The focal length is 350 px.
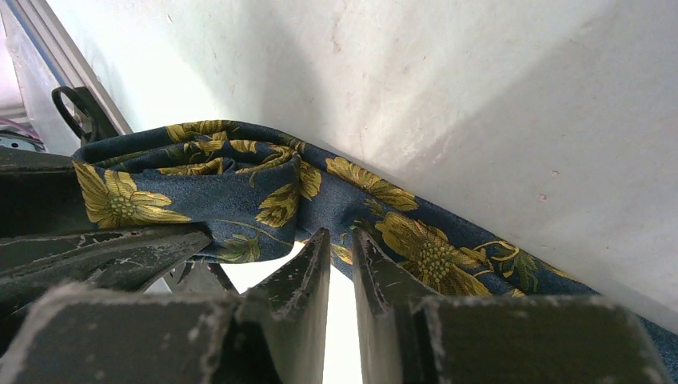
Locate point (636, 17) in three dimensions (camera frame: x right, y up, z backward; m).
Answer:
(0.065, 0.039, -0.076)

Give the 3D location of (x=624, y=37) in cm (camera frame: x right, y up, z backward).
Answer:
(6.5, 3.6, -7.8)

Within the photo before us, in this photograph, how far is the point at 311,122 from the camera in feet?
0.495

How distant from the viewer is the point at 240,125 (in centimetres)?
15.7

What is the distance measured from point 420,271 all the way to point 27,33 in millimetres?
485

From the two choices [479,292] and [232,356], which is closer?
[232,356]

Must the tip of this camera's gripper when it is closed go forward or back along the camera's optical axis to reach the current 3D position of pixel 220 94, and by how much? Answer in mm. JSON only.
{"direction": "forward", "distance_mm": 38}

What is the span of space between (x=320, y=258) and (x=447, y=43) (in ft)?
0.250

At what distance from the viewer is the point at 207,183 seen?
12.3cm

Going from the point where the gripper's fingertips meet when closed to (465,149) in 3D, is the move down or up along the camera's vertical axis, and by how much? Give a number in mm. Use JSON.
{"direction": "up", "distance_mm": 32}

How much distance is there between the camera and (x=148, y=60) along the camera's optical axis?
0.741ft

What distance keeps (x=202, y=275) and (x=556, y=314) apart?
305 millimetres

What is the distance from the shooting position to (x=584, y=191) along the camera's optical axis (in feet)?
0.308

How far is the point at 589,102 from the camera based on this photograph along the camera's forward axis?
0.086 meters

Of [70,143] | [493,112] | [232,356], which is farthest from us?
[70,143]

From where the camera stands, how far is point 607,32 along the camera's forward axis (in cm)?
8.0

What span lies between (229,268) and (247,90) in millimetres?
147

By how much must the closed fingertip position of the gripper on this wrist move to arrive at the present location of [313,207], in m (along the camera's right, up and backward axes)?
(-0.012, 0.011, -0.004)

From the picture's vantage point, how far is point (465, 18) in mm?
97

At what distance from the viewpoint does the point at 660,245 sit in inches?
3.44

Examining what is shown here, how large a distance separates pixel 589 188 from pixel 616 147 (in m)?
0.012

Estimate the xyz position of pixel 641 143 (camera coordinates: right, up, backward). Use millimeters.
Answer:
(73, 12, -83)

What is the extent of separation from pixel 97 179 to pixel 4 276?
3.7 centimetres

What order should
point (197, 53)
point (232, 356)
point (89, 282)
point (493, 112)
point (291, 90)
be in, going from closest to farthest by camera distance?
point (232, 356)
point (493, 112)
point (89, 282)
point (291, 90)
point (197, 53)

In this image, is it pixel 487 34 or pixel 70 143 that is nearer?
pixel 487 34

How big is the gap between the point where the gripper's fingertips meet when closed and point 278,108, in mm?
65

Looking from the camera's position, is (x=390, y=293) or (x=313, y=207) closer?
(x=390, y=293)
